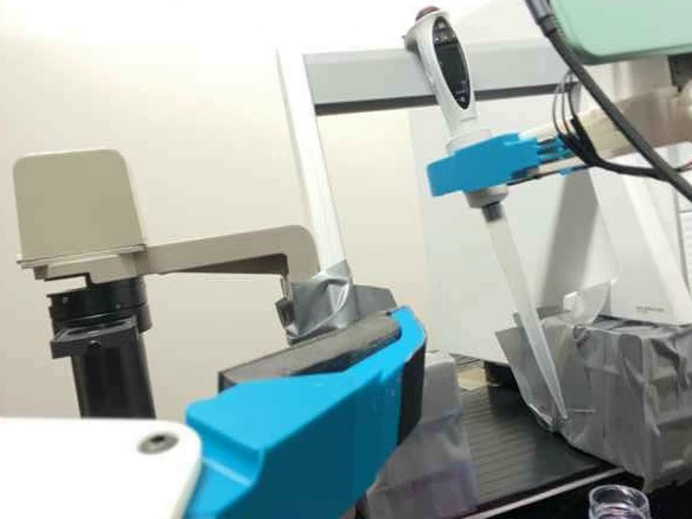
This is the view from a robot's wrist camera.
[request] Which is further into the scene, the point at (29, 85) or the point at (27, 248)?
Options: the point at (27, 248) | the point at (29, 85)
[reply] the point at (29, 85)
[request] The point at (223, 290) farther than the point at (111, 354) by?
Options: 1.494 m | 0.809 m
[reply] 0.809 m
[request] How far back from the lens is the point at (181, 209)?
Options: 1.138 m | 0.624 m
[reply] 1.138 m
